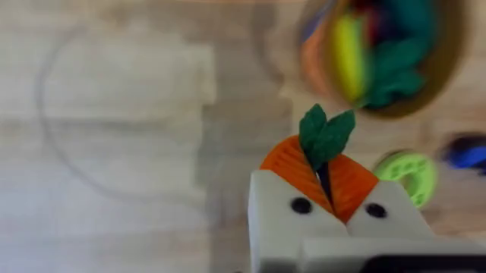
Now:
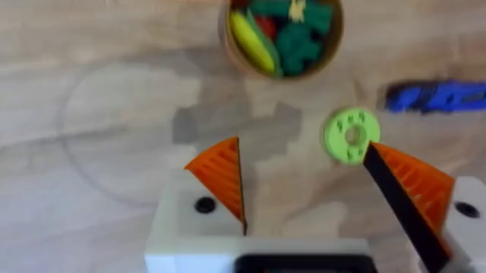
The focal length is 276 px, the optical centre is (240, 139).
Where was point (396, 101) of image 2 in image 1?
[462, 155]
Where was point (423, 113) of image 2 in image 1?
[483, 174]
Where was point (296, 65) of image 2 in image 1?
[383, 97]
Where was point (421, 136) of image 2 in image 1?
[470, 196]
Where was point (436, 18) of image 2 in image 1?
out of view
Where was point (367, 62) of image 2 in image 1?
[443, 105]
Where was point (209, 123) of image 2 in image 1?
[255, 132]
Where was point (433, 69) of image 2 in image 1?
out of view
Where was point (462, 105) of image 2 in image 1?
out of view
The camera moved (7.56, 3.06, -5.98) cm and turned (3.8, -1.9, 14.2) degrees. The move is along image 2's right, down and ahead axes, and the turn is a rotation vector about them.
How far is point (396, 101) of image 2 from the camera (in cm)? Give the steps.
In image 1: (462, 155)
Lens distortion: small
Corrected for the turn = (462, 155) rotated by (-3.8, 1.9, -14.2) degrees = (477, 116)
Disparity in x = 477 - 396 = 81 px
Pixels from centre = 477 - 240 = 237 px
Depth = (focal length * move right - pixels from centre * move ahead) / disparity = (276 * 7.56 - 237 * (-5.98)) / 81 = (2086.56 - (-1417.26)) / 81 = 3503.82 / 81 = 43.3 cm
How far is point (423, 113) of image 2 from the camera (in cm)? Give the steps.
In image 1: (483, 174)
Lens distortion: small
Corrected for the turn = (483, 174) rotated by (-3.8, 1.9, -14.2) degrees = (504, 130)
Disparity in x = 504 - 423 = 81 px
Pixels from centre = 504 - 240 = 264 px
Depth = (focal length * move right - pixels from centre * move ahead) / disparity = (276 * 7.56 - 264 * (-5.98)) / 81 = (2086.56 - (-1578.72)) / 81 = 3665.28 / 81 = 45.3 cm
